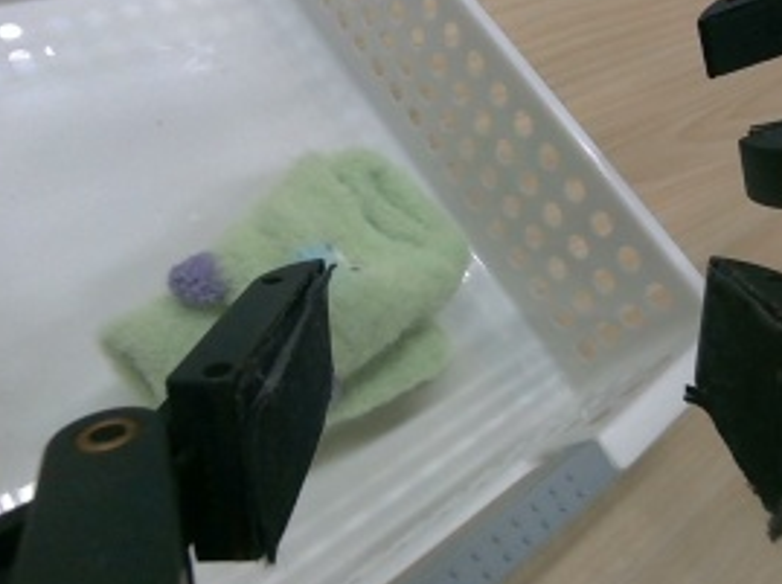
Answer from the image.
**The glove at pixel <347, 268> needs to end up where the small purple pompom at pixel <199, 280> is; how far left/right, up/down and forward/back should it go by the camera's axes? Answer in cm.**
left 4.0, then down 0.3, then back 1.5

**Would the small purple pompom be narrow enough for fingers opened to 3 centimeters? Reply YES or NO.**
YES.

